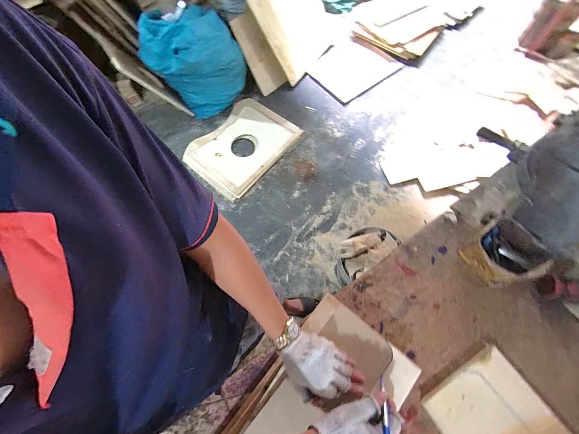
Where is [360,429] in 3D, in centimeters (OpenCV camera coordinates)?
(10.9, 32.5, 37.7)

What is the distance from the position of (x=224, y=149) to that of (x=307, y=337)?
56.97 inches

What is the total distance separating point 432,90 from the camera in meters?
1.526

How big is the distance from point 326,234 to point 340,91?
1.216m

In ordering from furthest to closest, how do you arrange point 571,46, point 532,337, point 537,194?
point 571,46 > point 537,194 > point 532,337

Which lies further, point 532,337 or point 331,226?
point 331,226

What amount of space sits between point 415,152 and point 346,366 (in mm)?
1350

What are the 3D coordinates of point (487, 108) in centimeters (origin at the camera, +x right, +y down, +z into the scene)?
(111.8, -61.0, 139.9)

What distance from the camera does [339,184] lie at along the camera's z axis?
1489 millimetres

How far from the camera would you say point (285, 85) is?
178.9cm

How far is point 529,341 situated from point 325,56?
6.661ft

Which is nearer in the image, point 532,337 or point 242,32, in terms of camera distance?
point 532,337

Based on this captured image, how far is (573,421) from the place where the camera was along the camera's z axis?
0.452 metres

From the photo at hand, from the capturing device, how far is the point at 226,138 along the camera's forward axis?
170.6cm

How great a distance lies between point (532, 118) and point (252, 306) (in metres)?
1.697

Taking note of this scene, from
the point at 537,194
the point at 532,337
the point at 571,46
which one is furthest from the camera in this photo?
the point at 571,46

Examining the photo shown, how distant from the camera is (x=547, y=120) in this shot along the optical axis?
1249 mm

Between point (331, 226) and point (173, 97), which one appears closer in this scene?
point (331, 226)

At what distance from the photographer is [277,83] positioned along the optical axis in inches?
69.98

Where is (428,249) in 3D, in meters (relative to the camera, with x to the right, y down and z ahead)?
(0.339, 0.079, 0.604)

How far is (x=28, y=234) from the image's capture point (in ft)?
0.452

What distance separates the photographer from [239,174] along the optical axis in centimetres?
158.3

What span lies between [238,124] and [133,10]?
1.203 meters
